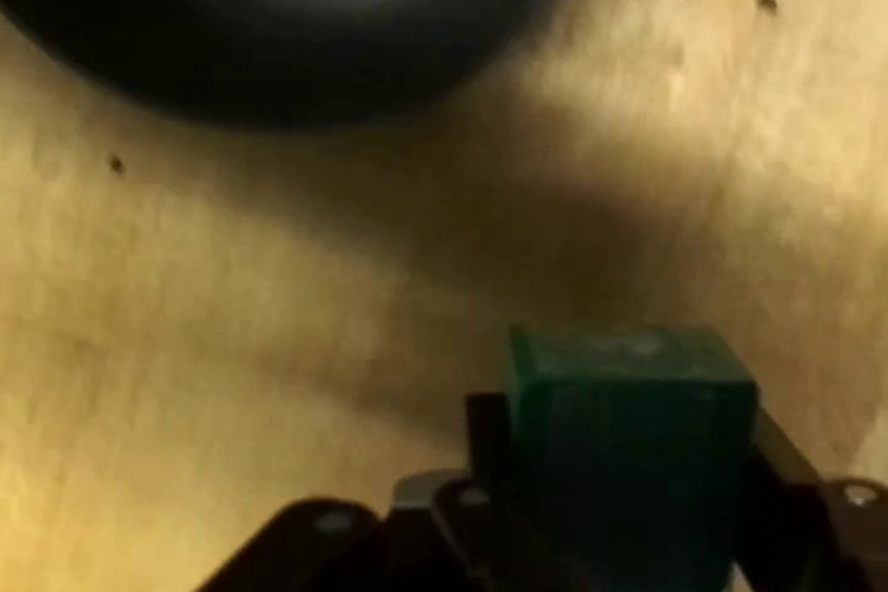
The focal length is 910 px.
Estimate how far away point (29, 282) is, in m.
0.287
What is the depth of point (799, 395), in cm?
28.3
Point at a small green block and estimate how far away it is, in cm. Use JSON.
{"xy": [631, 483], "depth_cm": 14.4}
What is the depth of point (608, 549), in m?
0.147
